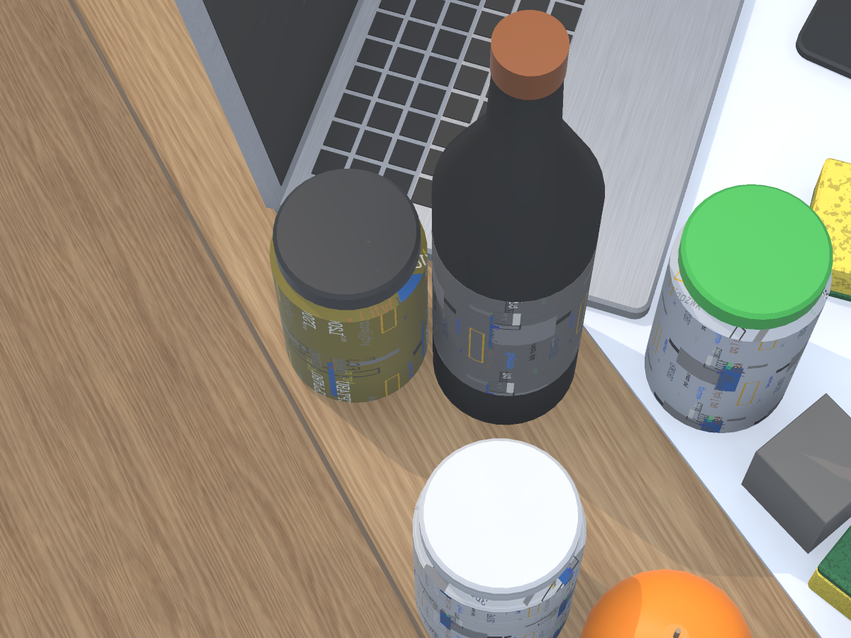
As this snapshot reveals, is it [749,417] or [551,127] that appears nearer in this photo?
[551,127]

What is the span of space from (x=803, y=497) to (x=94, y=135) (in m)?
1.071

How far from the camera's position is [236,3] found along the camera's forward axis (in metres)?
0.878

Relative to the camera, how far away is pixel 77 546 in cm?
161.1

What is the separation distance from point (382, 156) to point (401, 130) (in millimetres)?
20

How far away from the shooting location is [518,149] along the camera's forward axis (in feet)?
2.423

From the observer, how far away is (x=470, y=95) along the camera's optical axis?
3.347 ft

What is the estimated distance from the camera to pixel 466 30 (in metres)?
1.037

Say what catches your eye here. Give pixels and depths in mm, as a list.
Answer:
- block (806, 473): 886 mm

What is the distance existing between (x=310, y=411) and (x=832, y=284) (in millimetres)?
284

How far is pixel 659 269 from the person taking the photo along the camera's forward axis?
0.975m

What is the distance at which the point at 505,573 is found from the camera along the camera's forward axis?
0.789 m

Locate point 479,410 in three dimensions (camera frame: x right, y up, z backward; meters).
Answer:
(0.028, -0.047, -0.941)

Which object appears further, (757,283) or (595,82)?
(595,82)

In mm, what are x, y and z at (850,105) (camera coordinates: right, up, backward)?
(240, 120, -1030)

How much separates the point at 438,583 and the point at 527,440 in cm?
15.9

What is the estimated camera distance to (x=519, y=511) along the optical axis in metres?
0.801

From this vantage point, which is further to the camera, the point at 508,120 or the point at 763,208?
the point at 763,208
